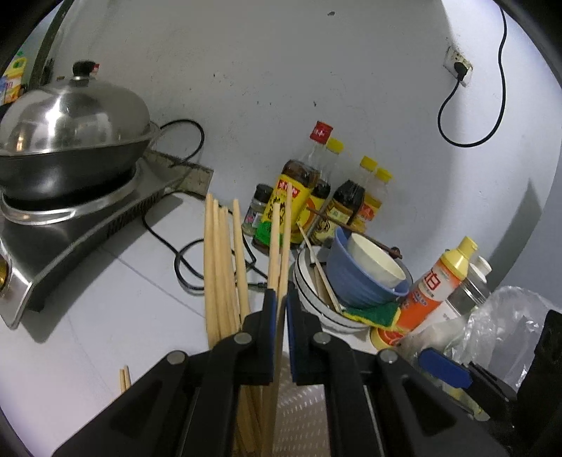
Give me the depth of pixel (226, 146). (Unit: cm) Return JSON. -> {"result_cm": 43.9}
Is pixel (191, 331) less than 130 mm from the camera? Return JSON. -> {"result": false}
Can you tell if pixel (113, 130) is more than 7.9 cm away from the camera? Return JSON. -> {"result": true}
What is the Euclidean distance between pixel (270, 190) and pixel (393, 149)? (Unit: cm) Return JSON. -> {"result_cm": 29.6}
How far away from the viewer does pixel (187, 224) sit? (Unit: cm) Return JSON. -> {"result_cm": 39.4}
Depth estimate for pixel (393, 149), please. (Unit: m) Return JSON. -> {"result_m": 0.407}
